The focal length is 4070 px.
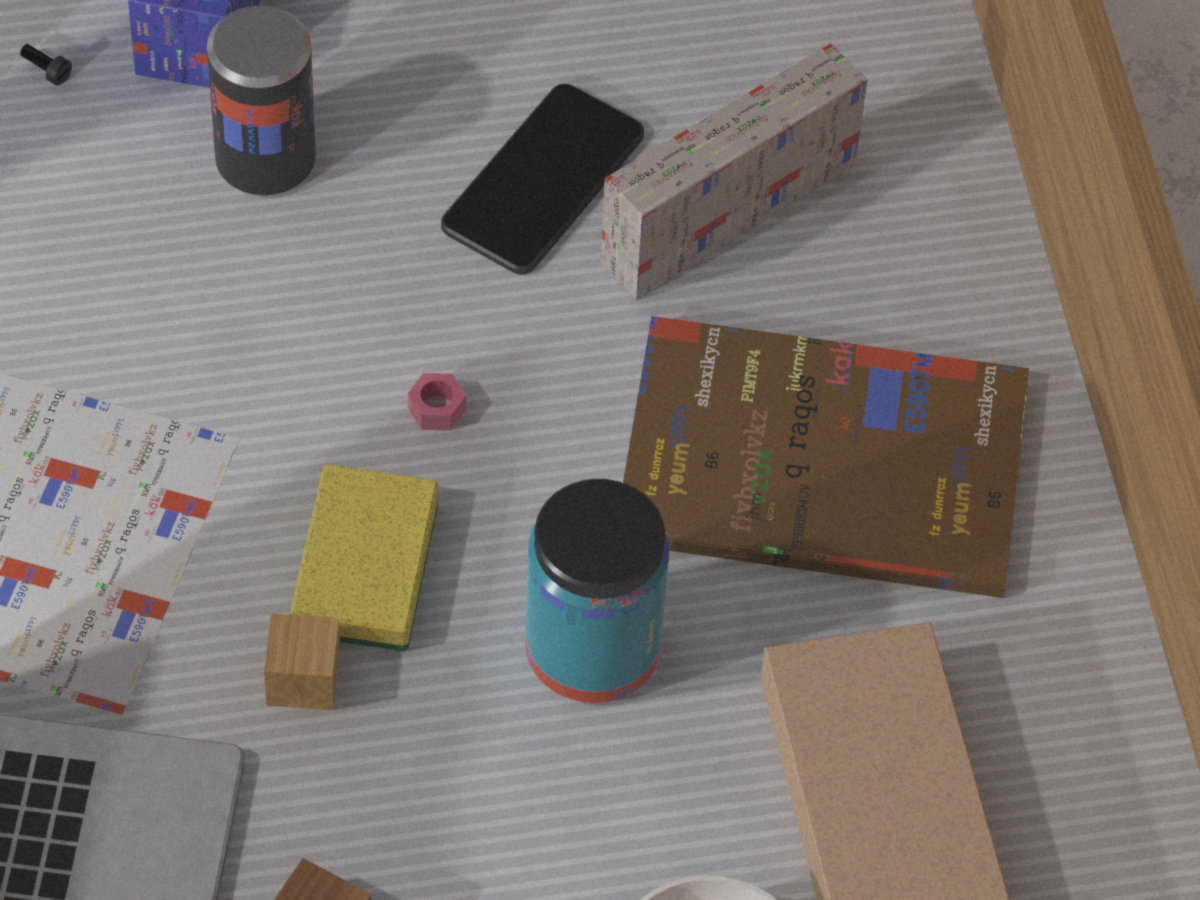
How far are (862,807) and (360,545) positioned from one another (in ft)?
1.153

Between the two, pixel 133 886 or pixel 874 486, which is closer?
pixel 133 886

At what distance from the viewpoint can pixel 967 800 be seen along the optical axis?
7.838 feet

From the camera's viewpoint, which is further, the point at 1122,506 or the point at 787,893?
the point at 1122,506

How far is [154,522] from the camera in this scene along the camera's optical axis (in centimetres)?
252.2

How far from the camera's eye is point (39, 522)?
2.520m

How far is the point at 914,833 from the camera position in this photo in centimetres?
237.6

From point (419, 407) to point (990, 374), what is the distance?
36.4cm

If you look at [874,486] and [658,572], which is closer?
[658,572]

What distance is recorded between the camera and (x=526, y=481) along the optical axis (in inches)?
100.34

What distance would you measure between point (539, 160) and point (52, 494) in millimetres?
399

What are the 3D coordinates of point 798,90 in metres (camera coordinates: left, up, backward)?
(-0.127, 0.230, -2.612)

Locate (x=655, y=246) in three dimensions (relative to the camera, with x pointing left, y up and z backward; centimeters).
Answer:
(-3.5, 12.9, -259.3)

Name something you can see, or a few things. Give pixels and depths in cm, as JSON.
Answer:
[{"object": "sponge", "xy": [367, 554], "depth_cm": 248.5}, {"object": "nut", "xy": [436, 388], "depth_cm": 257.5}]

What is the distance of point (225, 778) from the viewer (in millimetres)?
2412

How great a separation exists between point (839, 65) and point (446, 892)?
610 millimetres

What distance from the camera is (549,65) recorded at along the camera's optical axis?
8.966 feet

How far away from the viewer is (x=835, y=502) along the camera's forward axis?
99.72 inches
